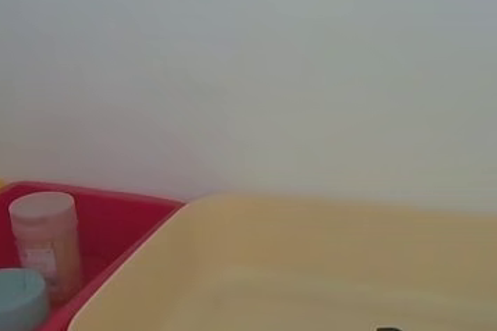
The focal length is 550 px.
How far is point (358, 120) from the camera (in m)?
0.42
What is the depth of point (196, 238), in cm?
45.0
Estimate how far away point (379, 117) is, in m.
0.42
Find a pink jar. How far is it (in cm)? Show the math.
Pixel: (45, 216)
Opposite edges: (39, 192), (55, 303)
Size in the image = √((55 - 39)² + (303 - 192)²) = 112 px
Actual size ≈ 9.1 cm
Distance = focal length · actual size / size in the image = 550 · 9.1 / 112 = 44.7 cm
